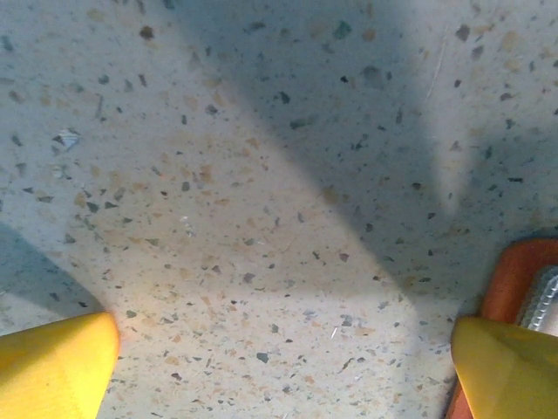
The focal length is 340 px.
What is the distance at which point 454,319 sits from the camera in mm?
91

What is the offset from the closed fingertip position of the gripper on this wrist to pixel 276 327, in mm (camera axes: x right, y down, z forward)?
(-2, -2, 0)

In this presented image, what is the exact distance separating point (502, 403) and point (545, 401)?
1.3cm

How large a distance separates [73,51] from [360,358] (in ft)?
0.334

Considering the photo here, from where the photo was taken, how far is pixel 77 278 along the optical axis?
87mm

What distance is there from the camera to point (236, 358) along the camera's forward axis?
99 millimetres

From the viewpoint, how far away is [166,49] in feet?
0.206

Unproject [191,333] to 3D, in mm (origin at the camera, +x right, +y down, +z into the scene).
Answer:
(-24, 35, 95)

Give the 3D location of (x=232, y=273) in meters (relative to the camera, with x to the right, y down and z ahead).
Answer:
(-0.012, 0.016, 0.085)

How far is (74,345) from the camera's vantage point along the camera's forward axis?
7.6 centimetres

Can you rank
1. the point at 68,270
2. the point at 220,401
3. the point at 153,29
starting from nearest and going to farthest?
the point at 153,29
the point at 68,270
the point at 220,401

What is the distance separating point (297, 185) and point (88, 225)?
0.050m

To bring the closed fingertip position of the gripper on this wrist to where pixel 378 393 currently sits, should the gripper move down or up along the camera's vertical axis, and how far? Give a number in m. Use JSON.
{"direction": "down", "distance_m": 0.023}

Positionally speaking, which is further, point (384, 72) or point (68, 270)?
point (68, 270)

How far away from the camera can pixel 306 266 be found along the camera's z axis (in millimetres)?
84

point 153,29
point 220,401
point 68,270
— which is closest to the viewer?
point 153,29

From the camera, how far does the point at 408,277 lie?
0.278ft

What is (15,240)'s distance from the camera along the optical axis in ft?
0.269

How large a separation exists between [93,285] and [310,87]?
0.073 meters

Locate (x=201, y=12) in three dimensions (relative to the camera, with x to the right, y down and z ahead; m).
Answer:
(-0.014, -0.035, 0.060)

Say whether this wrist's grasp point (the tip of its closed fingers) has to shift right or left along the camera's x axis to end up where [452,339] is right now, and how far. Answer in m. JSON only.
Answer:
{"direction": "right", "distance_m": 0.047}

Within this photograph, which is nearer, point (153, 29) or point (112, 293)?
point (153, 29)

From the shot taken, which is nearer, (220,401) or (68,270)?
(68,270)

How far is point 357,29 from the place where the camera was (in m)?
0.061

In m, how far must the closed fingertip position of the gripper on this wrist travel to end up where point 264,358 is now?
0.012

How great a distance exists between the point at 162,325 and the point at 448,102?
0.290 feet

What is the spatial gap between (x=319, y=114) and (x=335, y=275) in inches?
1.56
